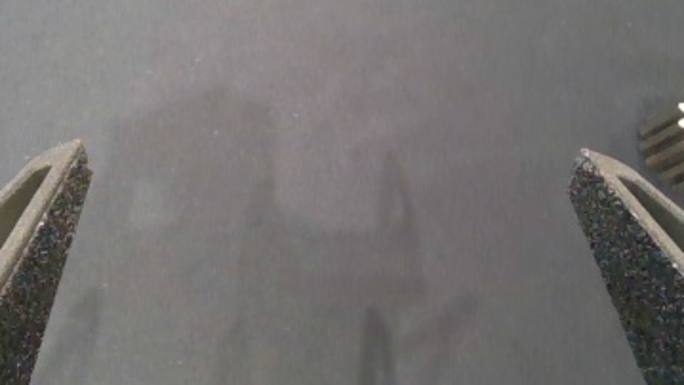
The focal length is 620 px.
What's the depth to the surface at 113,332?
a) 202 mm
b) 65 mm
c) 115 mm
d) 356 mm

a) 202 mm

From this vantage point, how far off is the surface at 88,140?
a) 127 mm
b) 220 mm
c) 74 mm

b) 220 mm

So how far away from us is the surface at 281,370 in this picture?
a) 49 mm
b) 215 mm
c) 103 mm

b) 215 mm

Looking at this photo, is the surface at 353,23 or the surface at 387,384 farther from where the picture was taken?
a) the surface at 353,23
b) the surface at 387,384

a) the surface at 353,23

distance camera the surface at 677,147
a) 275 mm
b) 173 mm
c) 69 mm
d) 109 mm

a) 275 mm

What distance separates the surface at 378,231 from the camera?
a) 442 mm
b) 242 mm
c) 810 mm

b) 242 mm

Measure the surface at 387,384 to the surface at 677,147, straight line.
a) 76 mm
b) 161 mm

b) 161 mm

